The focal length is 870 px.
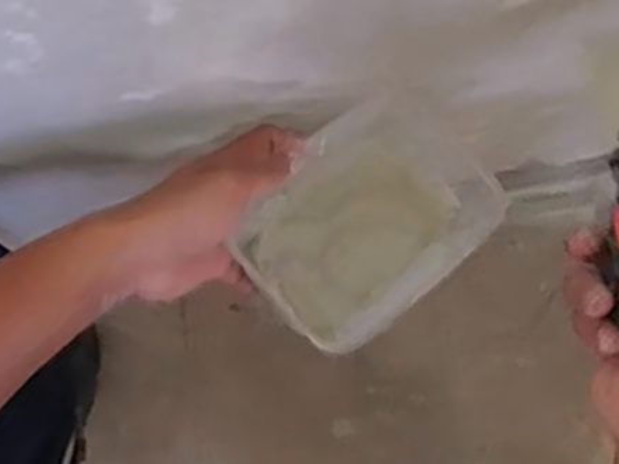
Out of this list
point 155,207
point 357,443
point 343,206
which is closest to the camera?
point 155,207

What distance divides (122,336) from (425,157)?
21.49 inches

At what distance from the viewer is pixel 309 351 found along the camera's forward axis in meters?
1.06

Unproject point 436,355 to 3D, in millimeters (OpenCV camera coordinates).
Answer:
(151, 146, 1038)

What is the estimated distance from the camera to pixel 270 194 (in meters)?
0.58

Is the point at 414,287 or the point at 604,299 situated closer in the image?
the point at 604,299

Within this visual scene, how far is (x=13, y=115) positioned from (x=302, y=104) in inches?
7.57

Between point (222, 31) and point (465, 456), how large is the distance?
2.281 feet

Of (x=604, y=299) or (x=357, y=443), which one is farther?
(x=357, y=443)

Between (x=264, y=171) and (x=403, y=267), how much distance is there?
138mm

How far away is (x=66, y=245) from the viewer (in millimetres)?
495

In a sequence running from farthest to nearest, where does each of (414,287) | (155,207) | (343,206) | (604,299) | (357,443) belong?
1. (357,443)
2. (343,206)
3. (414,287)
4. (155,207)
5. (604,299)

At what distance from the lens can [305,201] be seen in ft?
2.04

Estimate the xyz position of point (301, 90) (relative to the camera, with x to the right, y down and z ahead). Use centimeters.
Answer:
(-0.6, -9.4, 58.1)

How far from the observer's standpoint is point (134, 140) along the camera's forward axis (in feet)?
2.03

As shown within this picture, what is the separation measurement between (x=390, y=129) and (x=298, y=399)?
50.3cm

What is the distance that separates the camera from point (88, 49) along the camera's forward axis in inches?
18.66

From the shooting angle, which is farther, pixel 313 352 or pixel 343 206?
pixel 313 352

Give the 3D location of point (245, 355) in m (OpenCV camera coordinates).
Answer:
(-0.078, 0.150, 1.060)

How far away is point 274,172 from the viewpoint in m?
0.54

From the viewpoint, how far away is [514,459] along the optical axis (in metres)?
1.01

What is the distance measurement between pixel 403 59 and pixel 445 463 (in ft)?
1.97

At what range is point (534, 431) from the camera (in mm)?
1015
